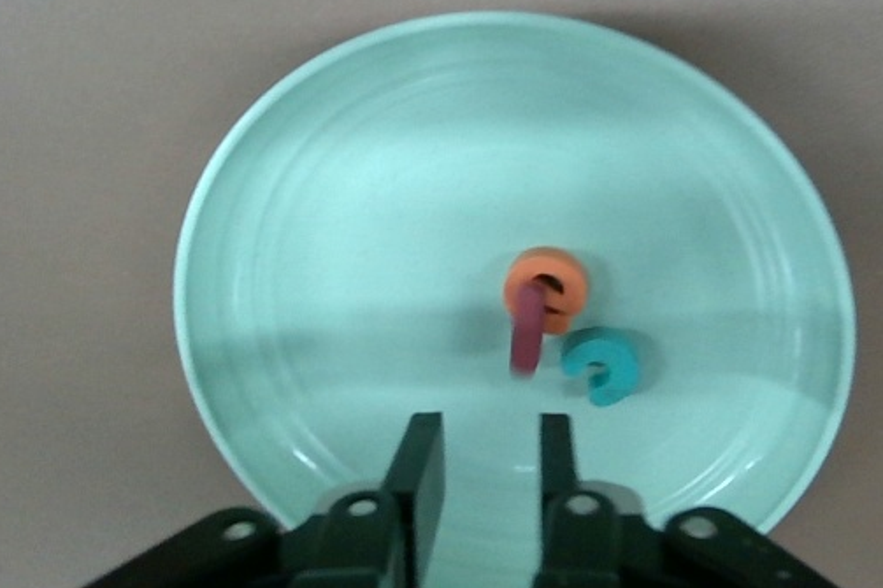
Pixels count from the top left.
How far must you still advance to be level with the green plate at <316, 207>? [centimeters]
4.7
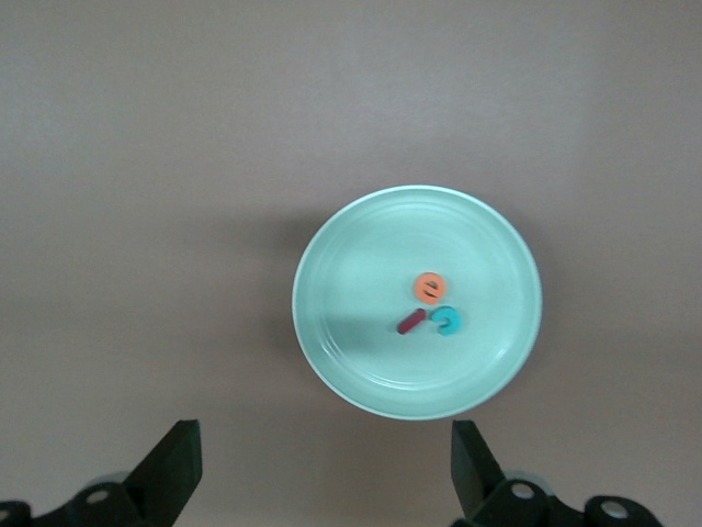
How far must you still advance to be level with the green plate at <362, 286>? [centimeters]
19.8
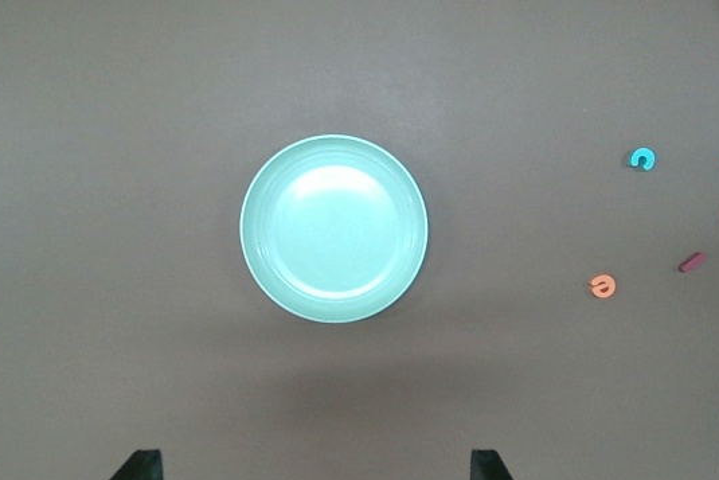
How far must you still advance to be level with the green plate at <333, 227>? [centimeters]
40.9
